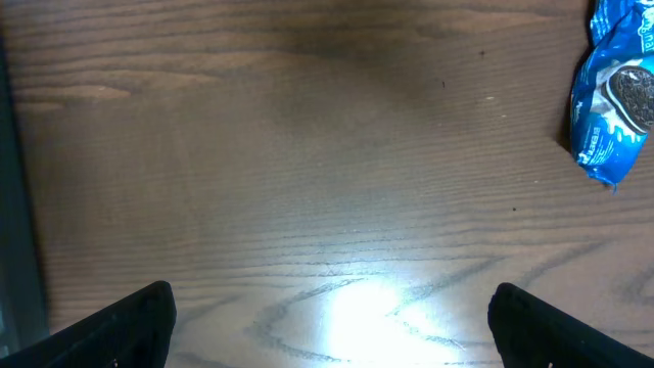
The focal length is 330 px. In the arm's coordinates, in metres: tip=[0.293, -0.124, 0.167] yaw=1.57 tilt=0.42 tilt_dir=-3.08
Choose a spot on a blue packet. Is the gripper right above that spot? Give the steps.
Blue packet: at (611, 98)
Where the gripper would land: (334, 218)
Error right in the image ≈ 0.201 m
Error up in the image ≈ 0.092 m
Image right, in the arm's axes = (cos(yaw), sin(yaw)) = (cos(1.57), sin(1.57)) = (0.001, 1.000)
Image up, in the arm's axes = (-sin(yaw), cos(yaw)) = (-1.000, 0.001)
Move = error right × image right + error up × image up = 0.201 × (0.001, 1.000) + 0.092 × (-1.000, 0.001) = (-0.092, 0.201) m
Goal = tip + move = (0.293, -0.124) + (-0.092, 0.201) = (0.201, 0.077) m
Distance to move = √((-0.092)² + 0.201²) = 0.221 m
Lined up (within 0.02 m)? 0.221 ≥ 0.02, so no
